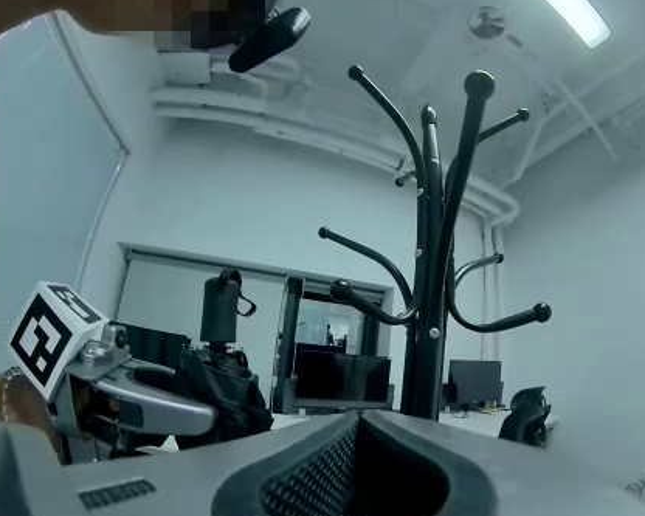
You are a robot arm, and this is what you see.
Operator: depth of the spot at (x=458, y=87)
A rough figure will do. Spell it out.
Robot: One hundred eighty centimetres.
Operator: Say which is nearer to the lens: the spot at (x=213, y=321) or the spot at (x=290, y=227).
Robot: The spot at (x=213, y=321).
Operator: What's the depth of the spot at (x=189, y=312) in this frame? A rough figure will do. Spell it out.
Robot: One hundred sixty-nine centimetres.
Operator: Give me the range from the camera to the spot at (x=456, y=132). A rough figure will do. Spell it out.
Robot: Two hundred twenty-five centimetres.
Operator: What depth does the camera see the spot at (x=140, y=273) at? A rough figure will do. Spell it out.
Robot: One hundred seventy centimetres.
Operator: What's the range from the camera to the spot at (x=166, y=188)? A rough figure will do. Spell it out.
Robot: One hundred eighty-two centimetres.
